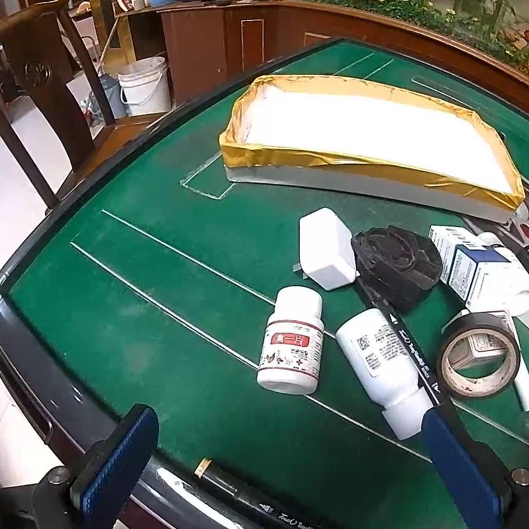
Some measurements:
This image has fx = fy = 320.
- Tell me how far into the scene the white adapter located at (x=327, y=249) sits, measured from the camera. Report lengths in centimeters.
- 20.2 centimeters.
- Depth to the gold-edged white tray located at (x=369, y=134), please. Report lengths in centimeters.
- 32.3 centimeters.
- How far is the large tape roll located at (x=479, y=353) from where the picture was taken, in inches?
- 7.1 inches.
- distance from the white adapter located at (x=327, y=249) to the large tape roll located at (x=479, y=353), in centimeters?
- 12.1 centimeters.
